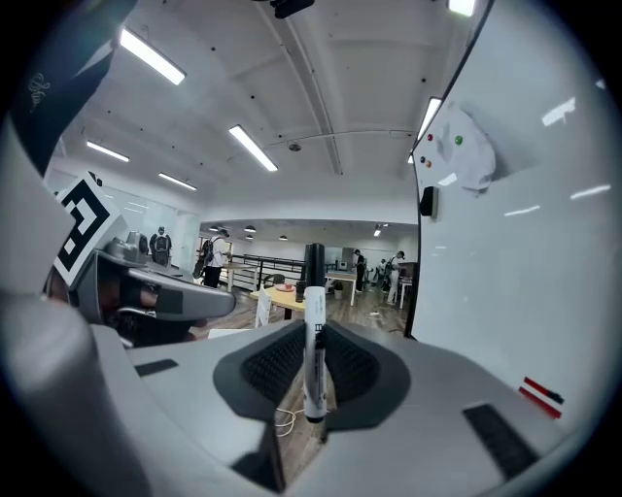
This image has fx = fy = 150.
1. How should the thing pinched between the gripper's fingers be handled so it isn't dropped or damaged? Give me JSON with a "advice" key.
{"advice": "Hold it firmly around the middle of the barrel without crushing it, keep it upright, and leave the cap on until it is needed."}
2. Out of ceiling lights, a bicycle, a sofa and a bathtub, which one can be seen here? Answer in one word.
Lights
3. how much further back is the surface at (x=215, y=216) compared to the surface at (x=234, y=174)
Give it in meters.
0.58
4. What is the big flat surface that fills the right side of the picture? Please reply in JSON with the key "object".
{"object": "whiteboard"}
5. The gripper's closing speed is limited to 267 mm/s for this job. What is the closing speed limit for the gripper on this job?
The gripper's closing speed is limited to 267 mm/s.
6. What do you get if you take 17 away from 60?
It's 43.
